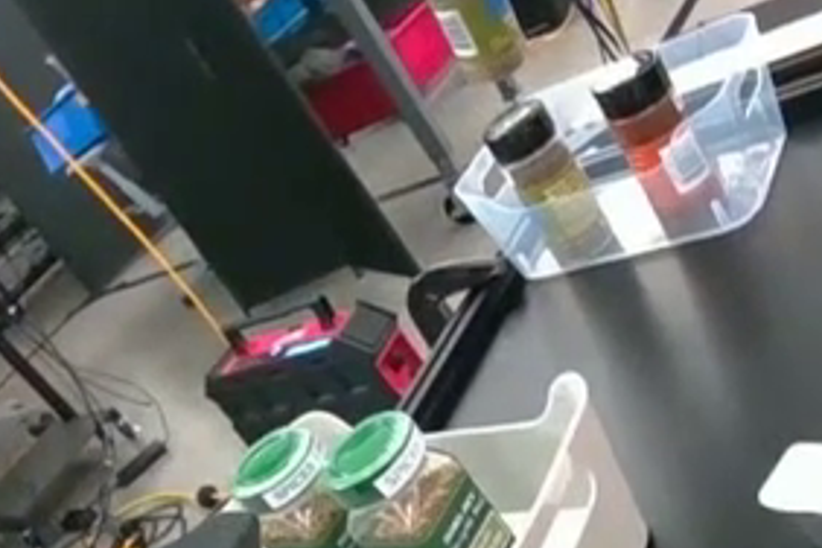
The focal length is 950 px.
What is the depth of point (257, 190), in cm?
312.3
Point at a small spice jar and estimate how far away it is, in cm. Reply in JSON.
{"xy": [674, 170], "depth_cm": 57.0}
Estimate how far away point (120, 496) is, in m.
3.062
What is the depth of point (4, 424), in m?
3.835
